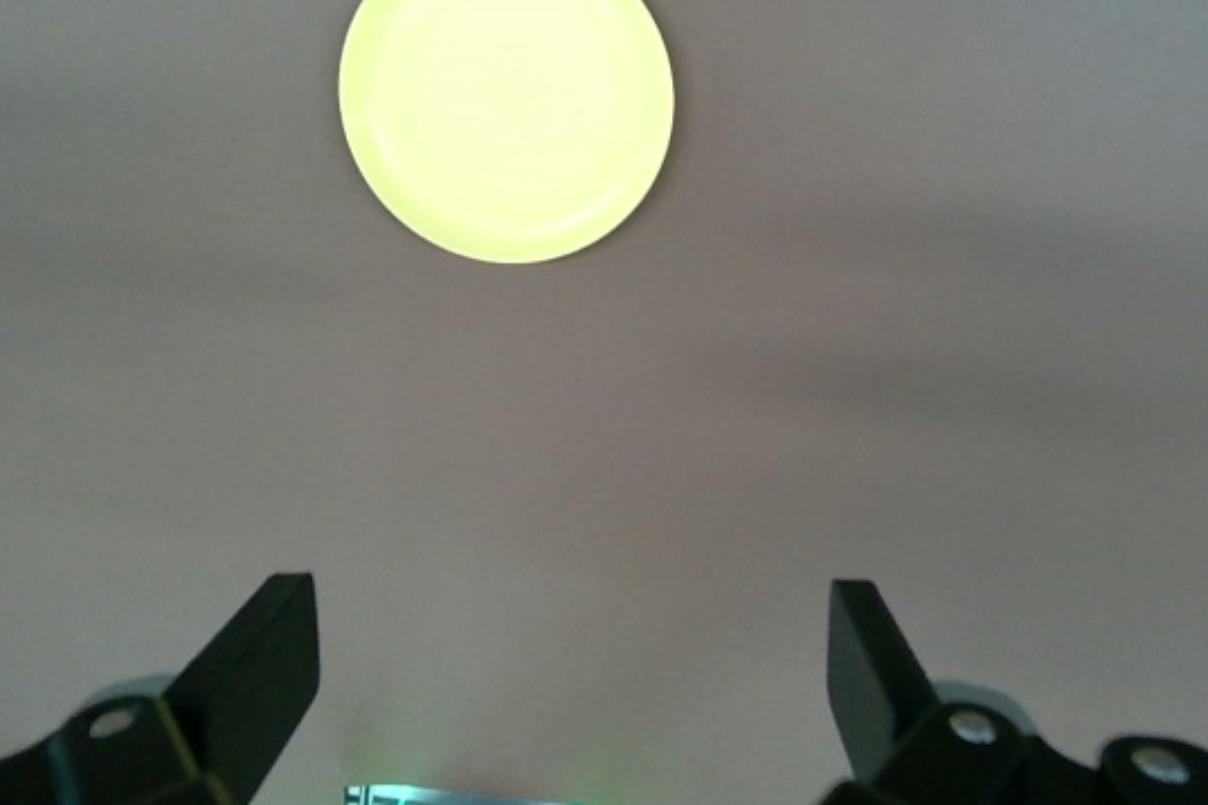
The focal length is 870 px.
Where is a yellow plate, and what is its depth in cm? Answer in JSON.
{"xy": [507, 84], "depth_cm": 49.5}
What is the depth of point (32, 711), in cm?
63.2
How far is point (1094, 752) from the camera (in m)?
0.643
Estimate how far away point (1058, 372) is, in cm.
55.2
